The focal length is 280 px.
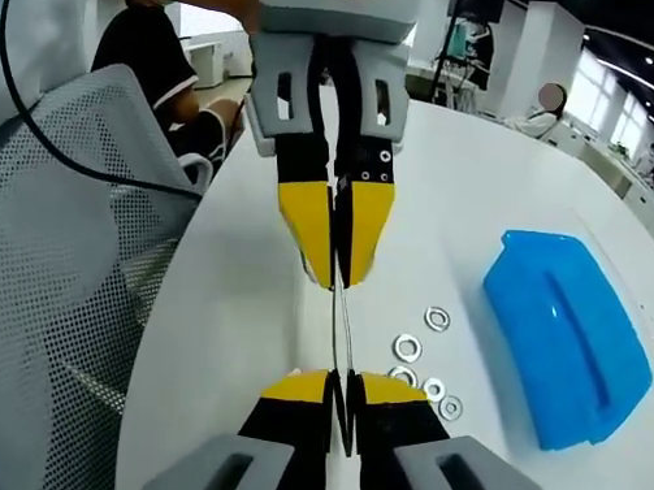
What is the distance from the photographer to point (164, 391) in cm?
12.0

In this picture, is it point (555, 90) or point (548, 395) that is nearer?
point (548, 395)

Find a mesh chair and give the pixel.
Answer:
(33, 257)

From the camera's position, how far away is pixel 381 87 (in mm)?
120

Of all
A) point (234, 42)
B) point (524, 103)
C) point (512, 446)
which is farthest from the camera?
point (234, 42)

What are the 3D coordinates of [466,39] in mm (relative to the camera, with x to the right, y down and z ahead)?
(894, -1392, 1281)

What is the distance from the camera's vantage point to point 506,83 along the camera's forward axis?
3003 mm

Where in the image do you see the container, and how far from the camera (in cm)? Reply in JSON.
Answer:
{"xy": [572, 333], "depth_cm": 16.5}

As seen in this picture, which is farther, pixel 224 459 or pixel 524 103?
pixel 524 103

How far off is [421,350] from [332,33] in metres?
0.190

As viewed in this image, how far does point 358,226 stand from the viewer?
0.119 m

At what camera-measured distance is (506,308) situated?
169 mm

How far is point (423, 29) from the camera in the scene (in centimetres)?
271.0

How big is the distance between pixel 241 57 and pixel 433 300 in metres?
4.577

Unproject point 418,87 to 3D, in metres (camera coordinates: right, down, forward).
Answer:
(0.740, -1.332, 1.951)

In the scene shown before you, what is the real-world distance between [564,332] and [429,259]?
150mm

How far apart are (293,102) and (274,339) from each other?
12.9 cm

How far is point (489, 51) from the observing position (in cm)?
178.1

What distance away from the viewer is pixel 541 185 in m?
0.392
